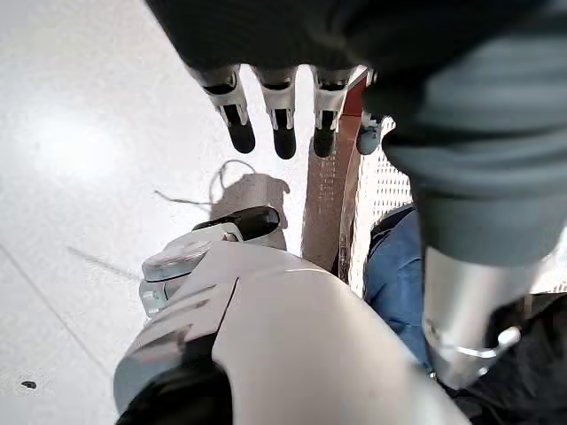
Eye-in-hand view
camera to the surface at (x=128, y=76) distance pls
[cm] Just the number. 54.0
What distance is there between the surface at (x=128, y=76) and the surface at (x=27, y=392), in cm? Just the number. 69.2
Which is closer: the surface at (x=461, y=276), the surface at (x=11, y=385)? surface at (x=461, y=276)
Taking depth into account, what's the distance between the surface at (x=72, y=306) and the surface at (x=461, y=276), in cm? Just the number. 71.5
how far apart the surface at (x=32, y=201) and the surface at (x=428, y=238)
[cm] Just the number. 72.3
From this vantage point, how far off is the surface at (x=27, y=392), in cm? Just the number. 58.0
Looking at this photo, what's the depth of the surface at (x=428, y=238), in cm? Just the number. 7.5
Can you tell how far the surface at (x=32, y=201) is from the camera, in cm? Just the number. 54.7
